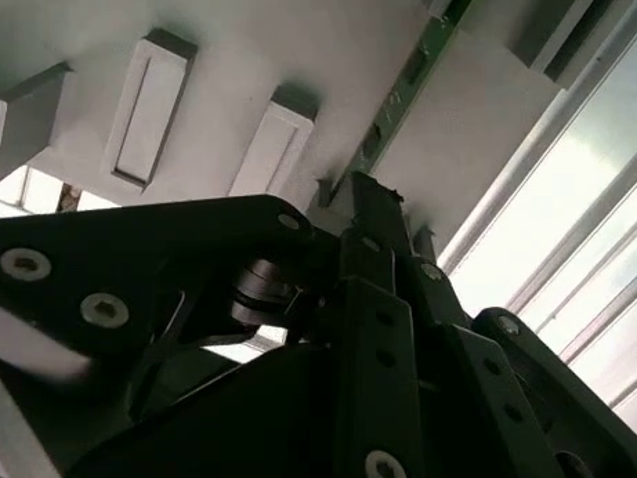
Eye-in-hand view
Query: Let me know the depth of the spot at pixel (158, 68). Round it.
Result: 7 inches
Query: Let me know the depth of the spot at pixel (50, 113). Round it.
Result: 8 inches
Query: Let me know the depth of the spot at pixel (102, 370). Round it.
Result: 3 inches
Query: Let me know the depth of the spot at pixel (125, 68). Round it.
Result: 8 inches
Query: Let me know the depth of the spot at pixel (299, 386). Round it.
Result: 3 inches
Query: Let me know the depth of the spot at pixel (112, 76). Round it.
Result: 8 inches
